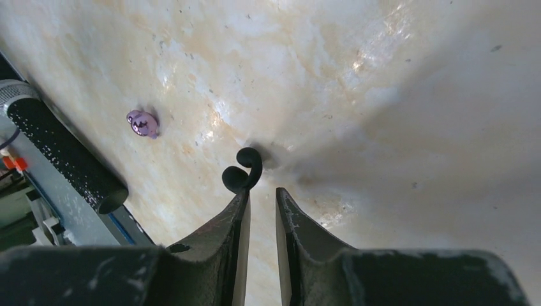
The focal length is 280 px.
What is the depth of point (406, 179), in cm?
11.2
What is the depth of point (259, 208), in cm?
18.2
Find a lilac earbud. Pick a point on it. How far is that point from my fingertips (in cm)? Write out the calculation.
Where the fingertips would meet: pixel (263, 193), depth ≈ 14.9 cm
Lilac earbud: pixel (143, 122), depth ≈ 20.6 cm
Forward = object depth − fingertip depth = 20.6 − 14.9 = 5.7 cm
Right of the fingertips ≈ -9.1 cm
Down from the fingertips ≈ -4.5 cm
Straight-line distance = √(forward² + right² + down²) = √(5.7² + (-9.1)² + (-4.5)²) = 11.6 cm
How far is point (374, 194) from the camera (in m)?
0.124
